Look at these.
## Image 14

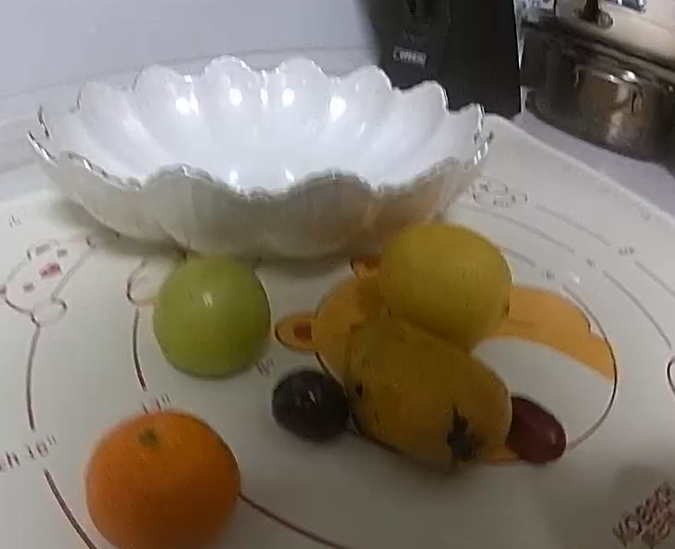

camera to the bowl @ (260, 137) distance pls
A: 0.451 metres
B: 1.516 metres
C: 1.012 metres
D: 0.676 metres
A
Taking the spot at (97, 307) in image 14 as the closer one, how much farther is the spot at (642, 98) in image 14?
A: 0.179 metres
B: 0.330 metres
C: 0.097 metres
B
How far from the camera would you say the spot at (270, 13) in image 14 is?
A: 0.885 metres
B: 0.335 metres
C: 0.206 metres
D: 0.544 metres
D
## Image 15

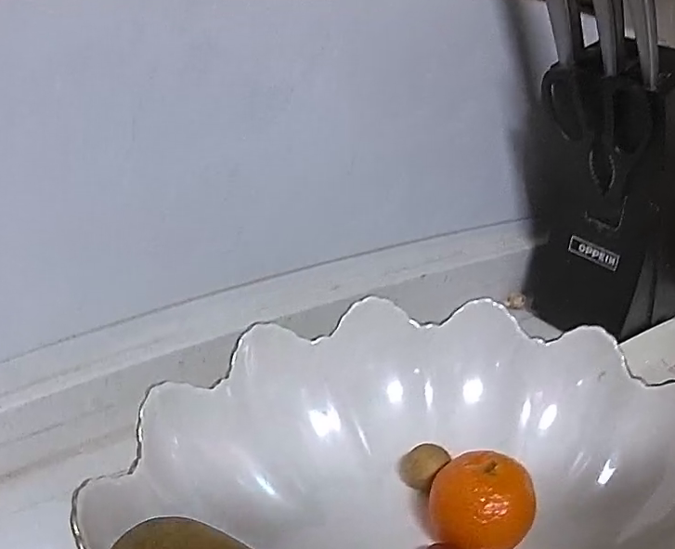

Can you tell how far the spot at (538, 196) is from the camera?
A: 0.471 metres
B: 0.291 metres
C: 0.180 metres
A
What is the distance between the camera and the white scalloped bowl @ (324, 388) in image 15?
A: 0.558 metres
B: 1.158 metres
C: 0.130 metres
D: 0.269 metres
D
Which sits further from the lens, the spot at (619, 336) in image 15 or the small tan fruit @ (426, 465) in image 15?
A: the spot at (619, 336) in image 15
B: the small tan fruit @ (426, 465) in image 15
A
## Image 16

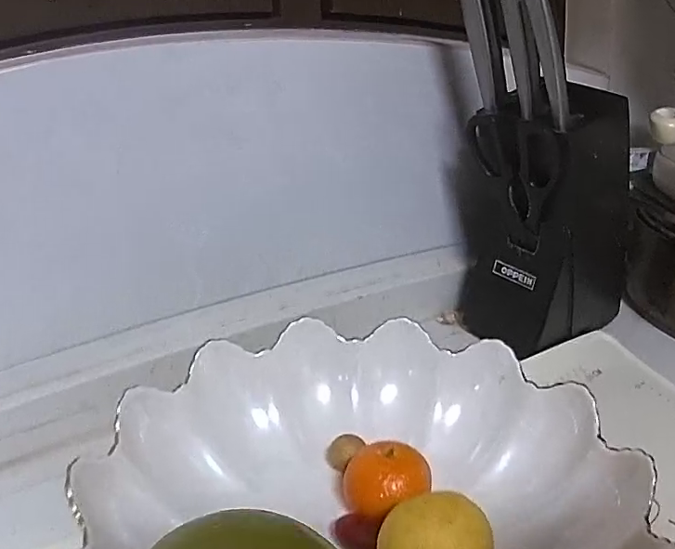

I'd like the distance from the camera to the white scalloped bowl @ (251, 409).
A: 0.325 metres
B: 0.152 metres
A
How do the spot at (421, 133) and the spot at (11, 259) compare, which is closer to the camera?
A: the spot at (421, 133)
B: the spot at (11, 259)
B
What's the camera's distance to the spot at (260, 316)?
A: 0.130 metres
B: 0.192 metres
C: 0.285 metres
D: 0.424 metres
D
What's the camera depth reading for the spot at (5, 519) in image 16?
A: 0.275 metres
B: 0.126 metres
A
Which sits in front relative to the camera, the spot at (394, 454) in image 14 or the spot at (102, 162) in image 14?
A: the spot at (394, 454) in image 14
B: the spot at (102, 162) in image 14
A
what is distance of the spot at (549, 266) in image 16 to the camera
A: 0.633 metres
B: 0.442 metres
B
